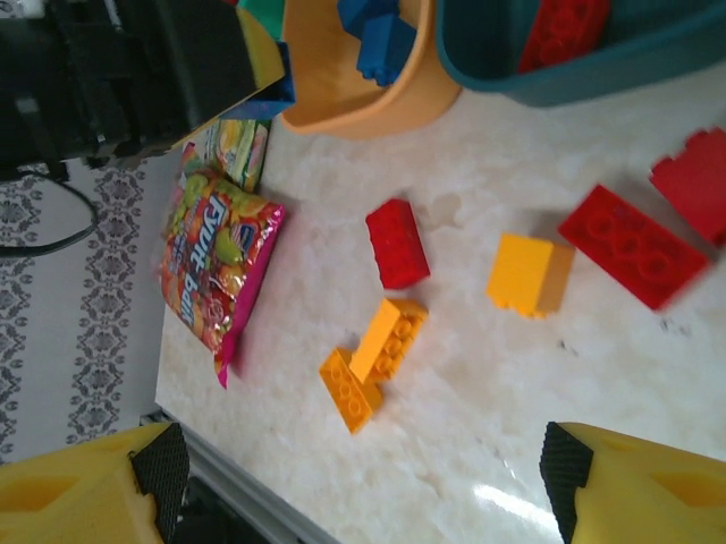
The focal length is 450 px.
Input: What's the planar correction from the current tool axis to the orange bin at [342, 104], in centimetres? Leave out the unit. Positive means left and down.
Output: (1.9, -3.7)
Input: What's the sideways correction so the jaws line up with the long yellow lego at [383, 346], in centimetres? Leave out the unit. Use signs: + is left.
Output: -1.5
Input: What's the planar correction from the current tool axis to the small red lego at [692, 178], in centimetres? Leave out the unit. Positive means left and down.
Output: (-14.2, -2.8)
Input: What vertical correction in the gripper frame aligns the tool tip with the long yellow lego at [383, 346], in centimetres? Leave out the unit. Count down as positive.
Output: 10.9
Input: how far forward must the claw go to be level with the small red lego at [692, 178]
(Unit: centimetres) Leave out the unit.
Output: 12.1
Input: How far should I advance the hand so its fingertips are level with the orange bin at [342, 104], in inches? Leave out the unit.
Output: 14.5
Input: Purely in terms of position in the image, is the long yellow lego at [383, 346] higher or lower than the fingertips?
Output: higher
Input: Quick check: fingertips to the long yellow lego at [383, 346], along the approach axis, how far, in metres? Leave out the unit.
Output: 0.194
